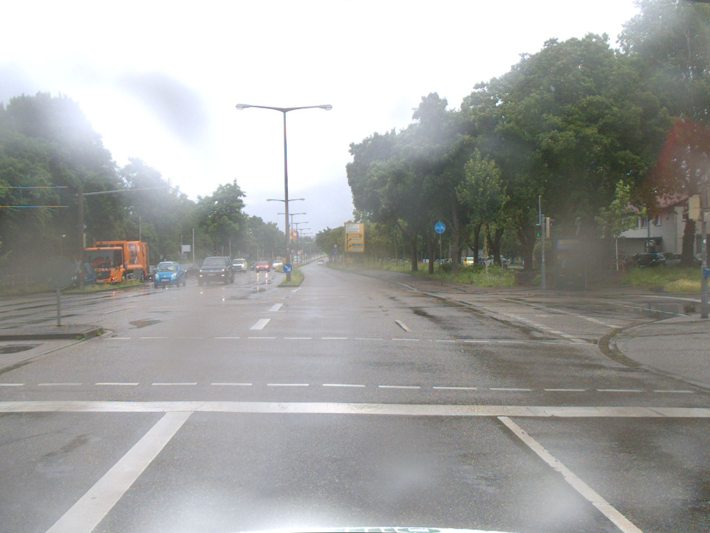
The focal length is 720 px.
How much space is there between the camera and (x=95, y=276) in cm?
4900

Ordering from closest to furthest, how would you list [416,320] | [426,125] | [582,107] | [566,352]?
[566,352]
[416,320]
[582,107]
[426,125]

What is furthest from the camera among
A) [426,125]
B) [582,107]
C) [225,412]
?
[426,125]

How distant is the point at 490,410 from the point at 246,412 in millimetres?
2554

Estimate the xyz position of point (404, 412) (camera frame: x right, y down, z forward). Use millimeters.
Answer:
(497, 1413, 7289)

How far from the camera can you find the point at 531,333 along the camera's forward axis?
50.6 feet

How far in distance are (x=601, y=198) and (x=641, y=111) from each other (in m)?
5.96

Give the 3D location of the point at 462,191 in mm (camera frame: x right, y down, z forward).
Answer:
(7146, -4763, 47800)

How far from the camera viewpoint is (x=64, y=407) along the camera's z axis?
745cm

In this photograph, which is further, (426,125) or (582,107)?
(426,125)

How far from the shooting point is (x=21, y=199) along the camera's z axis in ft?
225

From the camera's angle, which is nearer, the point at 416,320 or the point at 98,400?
the point at 98,400

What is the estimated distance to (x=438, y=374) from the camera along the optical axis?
32.5ft

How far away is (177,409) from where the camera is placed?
7.38m

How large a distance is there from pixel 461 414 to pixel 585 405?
151 cm

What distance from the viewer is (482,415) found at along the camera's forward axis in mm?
7335

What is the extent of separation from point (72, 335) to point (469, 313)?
1054cm

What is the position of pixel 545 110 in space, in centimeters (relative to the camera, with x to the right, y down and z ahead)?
(1363, -1062, 5130)

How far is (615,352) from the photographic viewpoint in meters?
12.8

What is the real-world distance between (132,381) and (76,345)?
4.78m

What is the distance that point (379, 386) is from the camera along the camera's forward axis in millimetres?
8932

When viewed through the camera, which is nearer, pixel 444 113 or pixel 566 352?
pixel 566 352

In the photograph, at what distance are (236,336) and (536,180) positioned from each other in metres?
40.5
